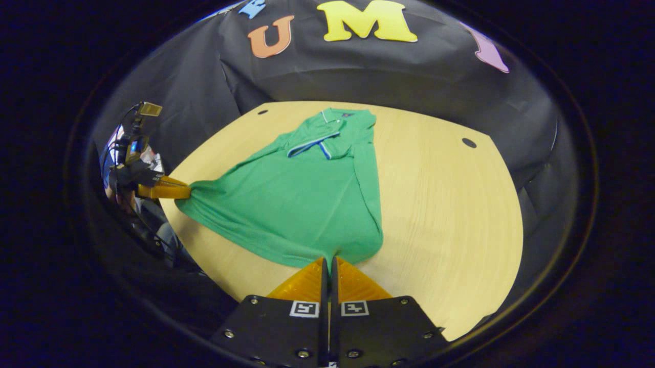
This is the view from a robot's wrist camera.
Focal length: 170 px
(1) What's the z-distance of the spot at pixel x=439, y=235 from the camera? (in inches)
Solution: 7.4 in.
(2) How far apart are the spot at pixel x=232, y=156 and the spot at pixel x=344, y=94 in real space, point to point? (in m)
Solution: 0.488 m.
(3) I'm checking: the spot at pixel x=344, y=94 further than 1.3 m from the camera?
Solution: No.
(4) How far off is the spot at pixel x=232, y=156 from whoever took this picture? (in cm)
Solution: 38.7 cm.
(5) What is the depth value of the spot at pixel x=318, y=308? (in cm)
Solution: 6.1 cm.
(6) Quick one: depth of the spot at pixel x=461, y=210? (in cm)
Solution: 20.4 cm.
